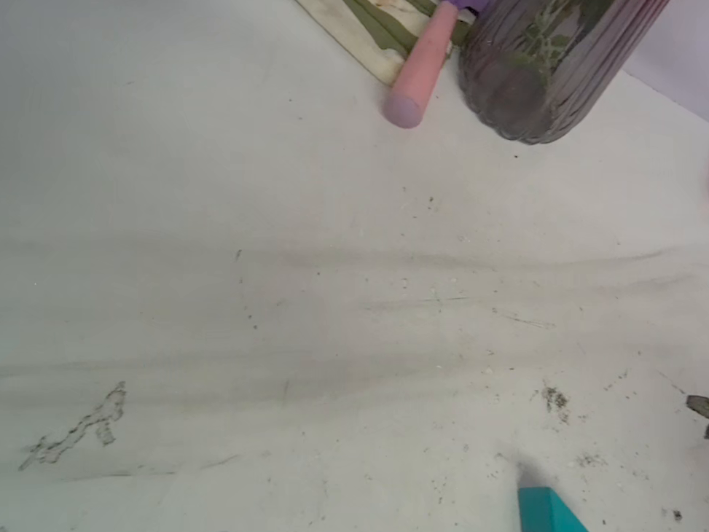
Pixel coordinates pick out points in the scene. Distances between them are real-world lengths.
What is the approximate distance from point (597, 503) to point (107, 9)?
400 mm

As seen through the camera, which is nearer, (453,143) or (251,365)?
(251,365)

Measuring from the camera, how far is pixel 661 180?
0.398 metres

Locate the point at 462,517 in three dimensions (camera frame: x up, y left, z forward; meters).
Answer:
(-0.123, -0.057, 0.250)

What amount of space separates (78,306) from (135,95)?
0.121 metres

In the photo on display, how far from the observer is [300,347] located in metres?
0.262

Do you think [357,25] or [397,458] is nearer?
[397,458]

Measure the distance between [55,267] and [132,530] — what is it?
0.393 ft

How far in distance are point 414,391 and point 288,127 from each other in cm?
17.0

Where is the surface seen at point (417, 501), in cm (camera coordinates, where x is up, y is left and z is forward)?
(-11.3, -3.3, 24.7)

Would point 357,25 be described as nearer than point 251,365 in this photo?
No

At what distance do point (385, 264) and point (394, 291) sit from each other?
16 mm

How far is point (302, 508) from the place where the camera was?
0.762ft

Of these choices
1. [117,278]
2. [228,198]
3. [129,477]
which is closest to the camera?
[129,477]

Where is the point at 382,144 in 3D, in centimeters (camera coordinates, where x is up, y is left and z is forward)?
(7.5, -1.9, 33.0)

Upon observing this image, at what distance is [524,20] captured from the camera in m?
0.317

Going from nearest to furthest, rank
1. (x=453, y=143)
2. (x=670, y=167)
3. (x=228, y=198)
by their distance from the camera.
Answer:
(x=228, y=198)
(x=453, y=143)
(x=670, y=167)

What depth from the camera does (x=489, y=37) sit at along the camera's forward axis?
33.9 centimetres

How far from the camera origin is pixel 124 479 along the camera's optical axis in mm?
218

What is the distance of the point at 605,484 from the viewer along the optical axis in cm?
27.9

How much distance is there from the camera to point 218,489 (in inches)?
8.91

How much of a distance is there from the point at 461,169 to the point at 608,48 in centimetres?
11.3

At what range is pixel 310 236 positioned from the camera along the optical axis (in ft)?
0.949
